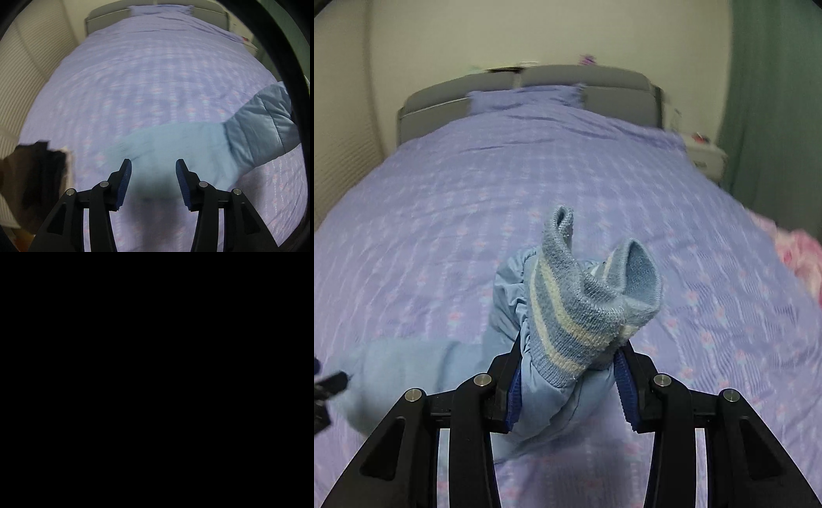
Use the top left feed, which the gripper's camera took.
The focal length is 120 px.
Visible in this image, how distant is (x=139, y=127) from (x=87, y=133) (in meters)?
0.164

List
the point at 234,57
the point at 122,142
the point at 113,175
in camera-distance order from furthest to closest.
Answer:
the point at 234,57, the point at 122,142, the point at 113,175

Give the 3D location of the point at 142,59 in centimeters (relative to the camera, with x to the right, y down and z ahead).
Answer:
(-4.9, -32.5, 46.3)

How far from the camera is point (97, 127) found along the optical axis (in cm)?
32.6

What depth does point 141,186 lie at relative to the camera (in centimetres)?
23.8

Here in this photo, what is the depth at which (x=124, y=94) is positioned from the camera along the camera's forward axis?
1.212 ft

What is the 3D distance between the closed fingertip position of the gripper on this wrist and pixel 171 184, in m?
0.133

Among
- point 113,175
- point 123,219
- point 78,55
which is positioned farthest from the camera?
point 78,55

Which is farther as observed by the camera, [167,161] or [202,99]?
[202,99]

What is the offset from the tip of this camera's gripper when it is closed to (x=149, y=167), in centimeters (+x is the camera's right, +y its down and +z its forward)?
(-1.0, 4.2, 12.2)

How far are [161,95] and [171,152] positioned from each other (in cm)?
18.5

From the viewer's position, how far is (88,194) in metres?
0.066

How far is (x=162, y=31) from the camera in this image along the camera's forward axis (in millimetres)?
682

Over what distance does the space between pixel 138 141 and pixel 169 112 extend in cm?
11.8

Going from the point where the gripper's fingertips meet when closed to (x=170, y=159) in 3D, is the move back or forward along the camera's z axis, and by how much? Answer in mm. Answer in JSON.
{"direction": "forward", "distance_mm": 126}

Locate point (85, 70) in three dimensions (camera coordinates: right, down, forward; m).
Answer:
(-0.351, -0.317, 0.480)

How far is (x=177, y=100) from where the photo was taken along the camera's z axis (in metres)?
0.346

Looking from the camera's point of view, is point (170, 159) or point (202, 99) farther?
point (202, 99)

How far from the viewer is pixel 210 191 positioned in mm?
67

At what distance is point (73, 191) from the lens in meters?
0.062

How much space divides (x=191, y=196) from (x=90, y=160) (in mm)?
299

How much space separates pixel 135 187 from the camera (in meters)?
0.238

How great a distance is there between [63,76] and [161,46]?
23.62 inches

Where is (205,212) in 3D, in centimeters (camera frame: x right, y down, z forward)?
(2.9, 4.4, 5.0)

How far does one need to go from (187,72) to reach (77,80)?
1.637ft

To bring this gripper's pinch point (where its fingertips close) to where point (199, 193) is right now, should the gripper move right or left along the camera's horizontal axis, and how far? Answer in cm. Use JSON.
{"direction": "right", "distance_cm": 3.1}

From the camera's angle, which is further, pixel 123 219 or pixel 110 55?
pixel 110 55
